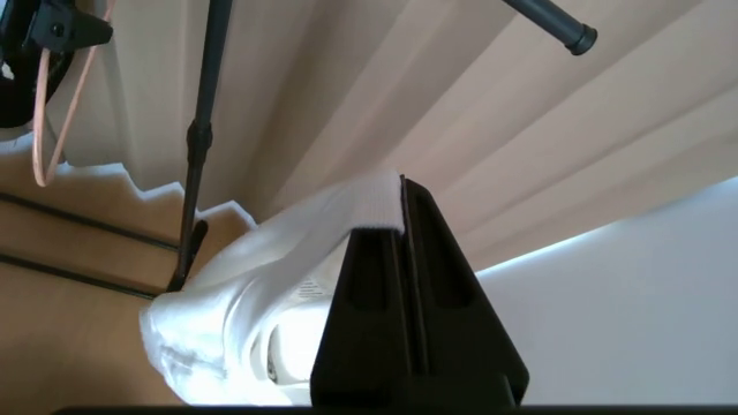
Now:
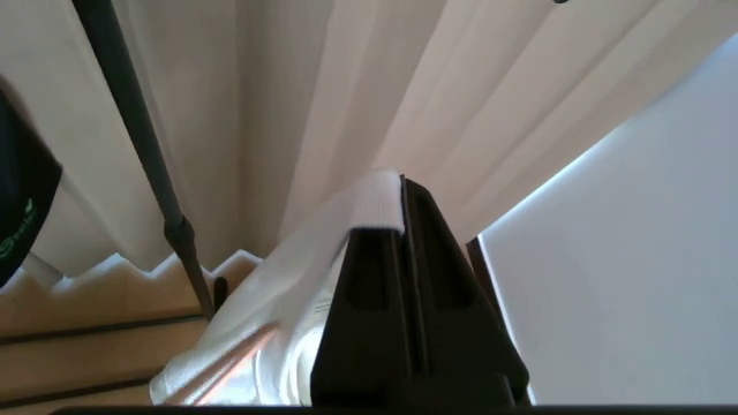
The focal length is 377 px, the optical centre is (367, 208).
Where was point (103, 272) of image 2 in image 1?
[101, 174]
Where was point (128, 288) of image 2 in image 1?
[118, 196]
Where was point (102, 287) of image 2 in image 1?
[95, 185]
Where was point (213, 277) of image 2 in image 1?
[199, 217]
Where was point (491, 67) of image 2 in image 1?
[519, 117]
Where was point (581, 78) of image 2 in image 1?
[594, 161]
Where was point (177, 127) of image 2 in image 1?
[231, 59]
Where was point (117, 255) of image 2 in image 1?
[120, 165]
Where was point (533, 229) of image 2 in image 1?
[505, 291]
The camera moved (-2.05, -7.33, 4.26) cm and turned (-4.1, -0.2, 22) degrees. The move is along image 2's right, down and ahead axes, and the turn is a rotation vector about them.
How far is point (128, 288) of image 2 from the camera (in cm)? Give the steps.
In image 1: (118, 196)
Lens distortion: small
Corrected for the turn = (118, 196) rotated by (4.1, 0.2, -22) degrees = (129, 263)
Shift in y = 263 − 288 = -25 px
Pixels from centre = 263 − 208 = 55 px
Depth = (focal length × move down − pixels from centre × move ahead) ÷ shift = (377 × (-7.33) − 55 × 4.26) ÷ (-25) = (-2763.41 − 234.3) ÷ (-25) = -2997.71 ÷ (-25) = 119.9 cm
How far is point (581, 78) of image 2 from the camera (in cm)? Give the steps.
In image 1: (594, 161)
Lens distortion: small
Corrected for the turn = (594, 161) rotated by (4.1, 0.2, -22) degrees = (560, 50)
Shift in y = 50 − 78 = -28 px
Pixels from centre = 50 − 208 = -158 px
Depth = (focal length × move down − pixels from centre × move ahead) ÷ shift = (377 × (-7.33) − (-158) × 4.26) ÷ (-28) = (-2763.41 − (-673.08)) ÷ (-28) = -2090.33 ÷ (-28) = 74.7 cm
